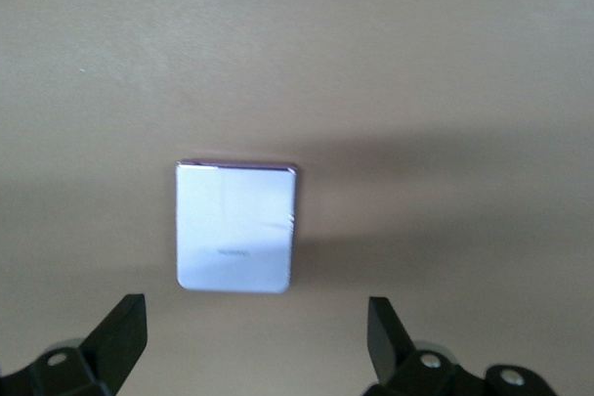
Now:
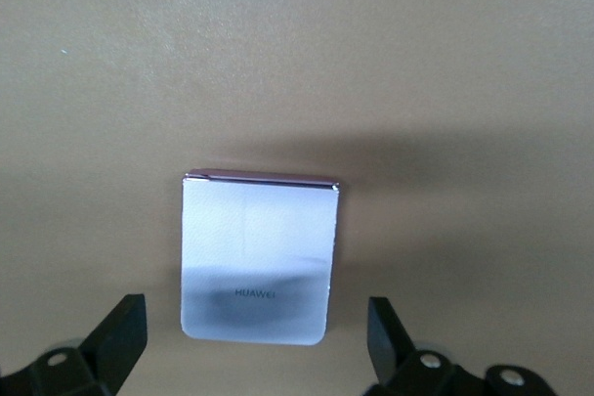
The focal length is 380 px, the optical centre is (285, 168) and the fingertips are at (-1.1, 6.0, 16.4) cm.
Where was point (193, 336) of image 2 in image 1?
[187, 288]
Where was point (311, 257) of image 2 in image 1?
[275, 224]
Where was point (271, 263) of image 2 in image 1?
[245, 229]
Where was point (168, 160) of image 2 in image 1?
[164, 152]
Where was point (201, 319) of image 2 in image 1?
[193, 274]
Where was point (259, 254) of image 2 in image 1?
[237, 223]
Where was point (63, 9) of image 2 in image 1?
[81, 38]
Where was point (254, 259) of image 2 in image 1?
[233, 227]
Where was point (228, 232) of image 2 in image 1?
[212, 206]
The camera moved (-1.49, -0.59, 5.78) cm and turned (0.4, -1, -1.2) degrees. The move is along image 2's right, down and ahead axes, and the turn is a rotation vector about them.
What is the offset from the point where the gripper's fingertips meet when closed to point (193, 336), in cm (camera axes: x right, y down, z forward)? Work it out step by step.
Same point in image 1: (187, 288)
Lens distortion: small
Without the rotation = (187, 288) rotated by (-0.4, 1, 1.2) degrees = (191, 288)
Disparity in y = 288 - 336 = -48 px
Pixels from centre = 288 - 168 = 120 px
Depth = (focal length × move down - pixels from centre × move ahead) / disparity = (380 × (-0.59) - 120 × 5.78) / (-48) = (-224.2 - 693.6) / (-48) = -917.8 / (-48) = 19.1 cm
Right of the camera = (x - centre x) × depth / focal length = (193 - 285) × 19.1 / 380 = -4.6 cm
Down from the camera = (y - centre y) × depth / focal length = (336 - 168) × 19.1 / 380 = 8.4 cm
From the fingertips = (right, down, depth) - fingertips = (-4.6, 8.4, 19.1) - (-1.1, 6.0, 16.4) = (-3.5, 2.4, 2.7) cm
Would the fingertips close on that exact spot? no
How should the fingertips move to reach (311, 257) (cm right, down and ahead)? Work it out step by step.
Same point in image 1: (275, 224)
Lens distortion: small
Without the rotation = (275, 224) rotated by (-0.4, 1, 1.2) degrees = (280, 227)
Disparity in x = 280 - 311 = -31 px
Pixels from centre = 280 - 285 = -5 px
Depth = (focal length × move right - pixels from centre × move ahead) / disparity = (380 × (-1.49) - (-5) × 5.78) / (-31) = (-566.2 - (-28.9)) / (-31) = -537.3 / (-31) = 17.3 cm
Right of the camera = (x - centre x) × depth / focal length = (311 - 285) × 17.3 / 380 = 1.2 cm
Down from the camera = (y - centre y) × depth / focal length = (257 - 168) × 17.3 / 380 = 4.1 cm
From the fingertips = (right, down, depth) - fingertips = (1.2, 4.1, 17.3) - (-1.1, 6.0, 16.4) = (2.3, -1.9, 0.9) cm
Would the fingertips close on that exact spot? maybe
